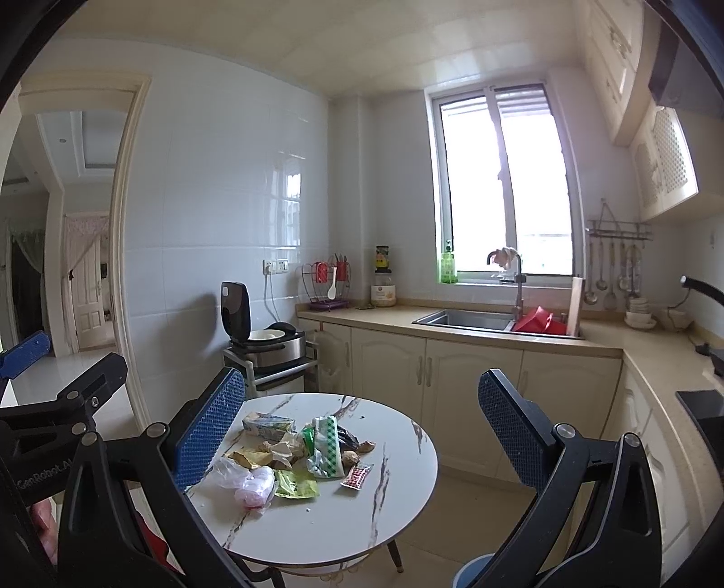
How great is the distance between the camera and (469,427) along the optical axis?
103.6cm

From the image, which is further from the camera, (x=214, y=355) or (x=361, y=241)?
(x=361, y=241)

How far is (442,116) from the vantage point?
1.645 meters

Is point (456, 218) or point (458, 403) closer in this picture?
point (458, 403)

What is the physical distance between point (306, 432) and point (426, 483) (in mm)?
244

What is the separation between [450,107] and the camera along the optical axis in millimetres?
1605

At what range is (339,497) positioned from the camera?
0.362 m

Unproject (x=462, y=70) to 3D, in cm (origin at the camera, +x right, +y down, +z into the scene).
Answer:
(69.6, -147.2, 132.2)

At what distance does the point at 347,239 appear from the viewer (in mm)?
1818

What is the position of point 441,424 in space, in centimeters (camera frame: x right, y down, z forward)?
(37.8, 59.8, 111.8)

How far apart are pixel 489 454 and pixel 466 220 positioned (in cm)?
134.2

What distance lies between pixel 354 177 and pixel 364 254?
0.535 meters

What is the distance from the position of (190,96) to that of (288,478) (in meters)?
1.692

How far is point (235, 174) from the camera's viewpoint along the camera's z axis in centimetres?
128.9

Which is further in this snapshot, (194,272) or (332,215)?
(332,215)

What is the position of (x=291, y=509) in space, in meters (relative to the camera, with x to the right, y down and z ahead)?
(-0.105, 0.341, 0.328)

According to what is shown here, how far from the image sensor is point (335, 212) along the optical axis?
1851 mm

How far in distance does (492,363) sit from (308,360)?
879 millimetres

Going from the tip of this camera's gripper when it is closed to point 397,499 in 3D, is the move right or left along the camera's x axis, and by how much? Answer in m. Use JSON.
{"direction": "right", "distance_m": 0.062}

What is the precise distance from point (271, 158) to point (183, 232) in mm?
700

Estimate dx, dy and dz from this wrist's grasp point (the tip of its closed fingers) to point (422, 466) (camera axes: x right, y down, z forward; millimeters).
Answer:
(118, 288, 304)

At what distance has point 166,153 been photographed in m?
0.978

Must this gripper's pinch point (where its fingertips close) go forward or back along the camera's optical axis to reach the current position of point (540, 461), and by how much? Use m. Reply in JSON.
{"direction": "back", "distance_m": 0.071}

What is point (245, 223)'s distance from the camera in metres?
1.359

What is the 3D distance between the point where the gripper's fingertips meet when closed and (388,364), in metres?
1.193
